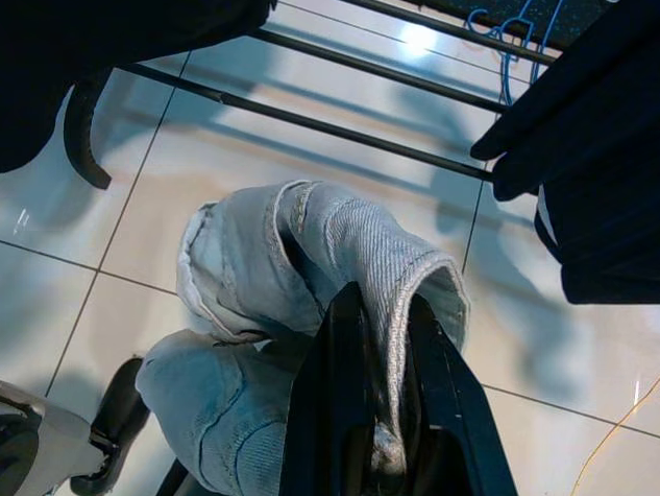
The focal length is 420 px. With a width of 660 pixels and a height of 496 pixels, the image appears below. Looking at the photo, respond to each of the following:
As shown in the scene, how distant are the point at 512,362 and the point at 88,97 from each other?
31.14 inches

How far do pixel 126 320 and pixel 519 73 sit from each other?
829 millimetres

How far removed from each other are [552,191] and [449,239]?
9.93 inches

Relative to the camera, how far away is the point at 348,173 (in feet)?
2.48

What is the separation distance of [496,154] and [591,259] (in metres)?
0.17

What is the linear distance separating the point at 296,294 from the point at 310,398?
0.07 metres

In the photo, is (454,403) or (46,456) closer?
(454,403)

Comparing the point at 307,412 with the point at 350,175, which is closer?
the point at 307,412

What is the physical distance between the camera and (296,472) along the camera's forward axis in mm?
61

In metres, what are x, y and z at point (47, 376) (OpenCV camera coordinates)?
(-0.440, 0.200, 0.644)

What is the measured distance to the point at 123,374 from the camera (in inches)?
25.36

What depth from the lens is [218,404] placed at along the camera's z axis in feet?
0.42

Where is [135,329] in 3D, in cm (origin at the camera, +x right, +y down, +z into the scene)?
(-31.3, 13.1, 66.6)

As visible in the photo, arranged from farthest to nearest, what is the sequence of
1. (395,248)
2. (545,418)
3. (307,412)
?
(545,418), (395,248), (307,412)

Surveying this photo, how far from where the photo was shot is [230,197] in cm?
18.2

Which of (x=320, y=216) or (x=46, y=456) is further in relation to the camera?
(x=46, y=456)

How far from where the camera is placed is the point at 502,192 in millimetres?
517

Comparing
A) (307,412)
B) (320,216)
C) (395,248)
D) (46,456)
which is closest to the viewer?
(307,412)

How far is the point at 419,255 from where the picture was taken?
8.3cm

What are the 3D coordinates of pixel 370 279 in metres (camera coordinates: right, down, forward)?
(0.008, 0.006, 0.085)

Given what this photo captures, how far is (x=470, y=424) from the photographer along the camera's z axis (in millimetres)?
65

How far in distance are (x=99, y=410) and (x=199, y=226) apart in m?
0.57

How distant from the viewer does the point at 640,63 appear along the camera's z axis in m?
0.33
